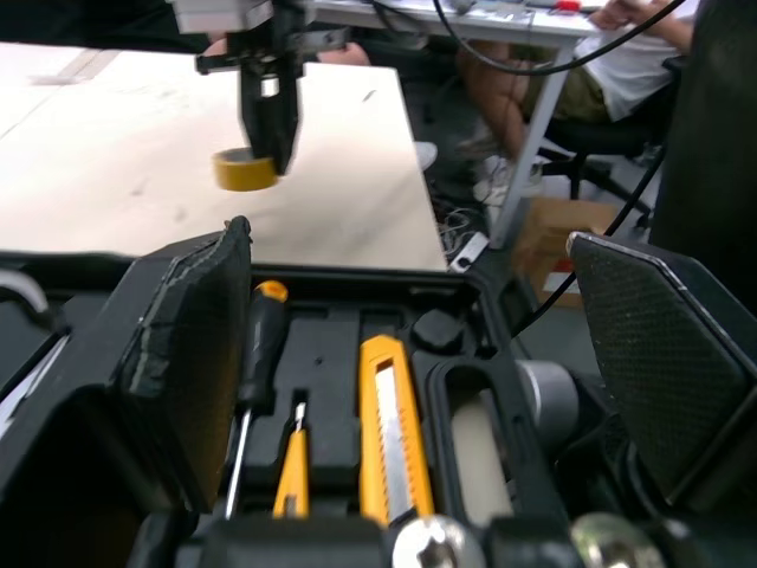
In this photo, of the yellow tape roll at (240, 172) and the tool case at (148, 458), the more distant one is the yellow tape roll.
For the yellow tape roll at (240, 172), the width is 4cm.
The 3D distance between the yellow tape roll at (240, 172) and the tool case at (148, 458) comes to 29cm.
